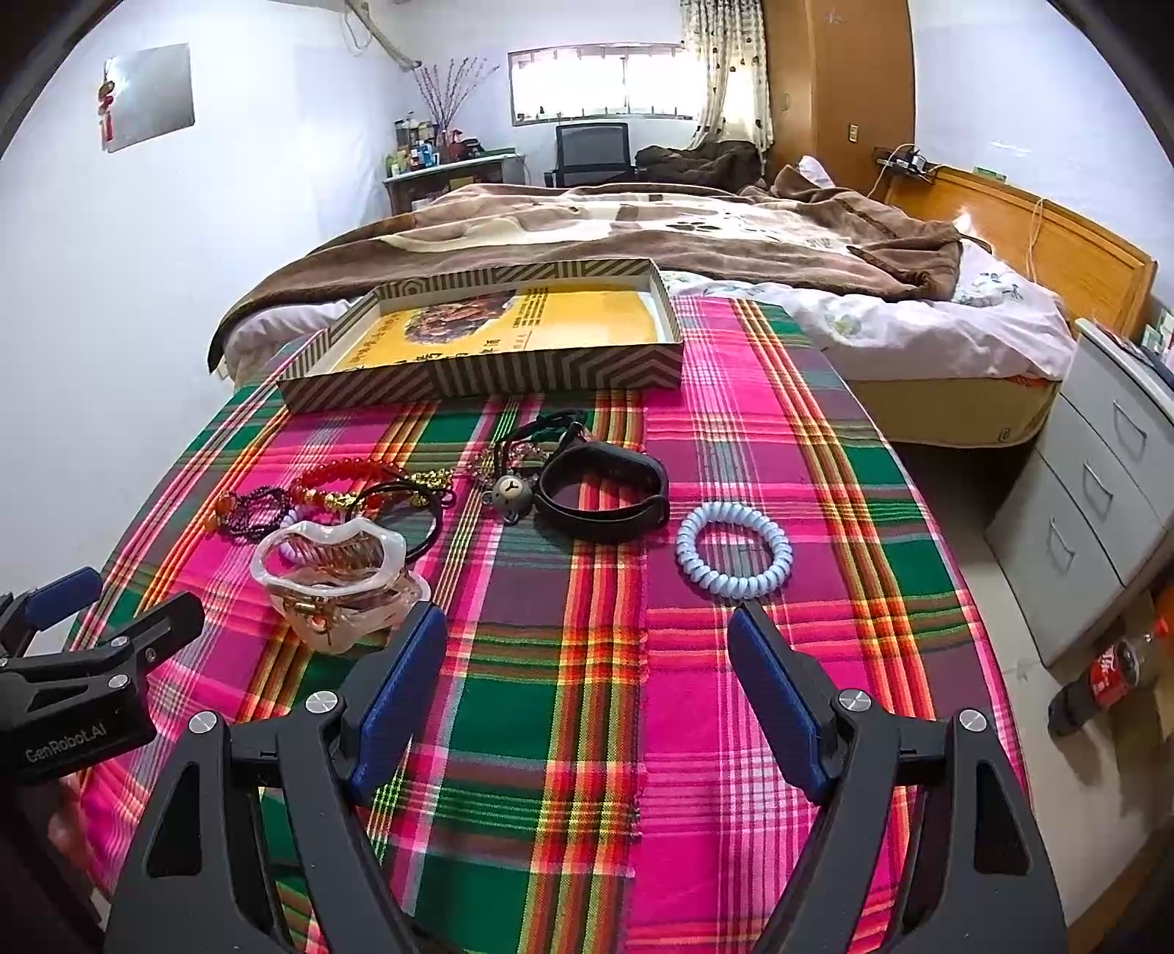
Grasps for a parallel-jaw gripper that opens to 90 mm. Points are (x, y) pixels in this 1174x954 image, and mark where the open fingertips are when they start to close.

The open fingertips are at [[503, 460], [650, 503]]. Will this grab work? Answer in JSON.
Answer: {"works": false, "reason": "finger_hits_object"}

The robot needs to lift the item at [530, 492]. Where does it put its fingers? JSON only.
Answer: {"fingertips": [[553, 446], [670, 533]]}

